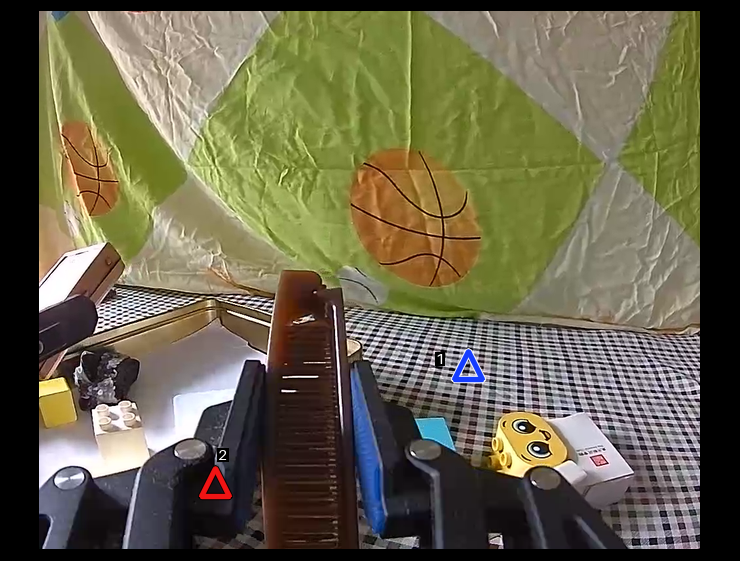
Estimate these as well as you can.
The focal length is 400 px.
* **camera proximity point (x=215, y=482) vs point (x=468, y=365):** point (x=215, y=482)
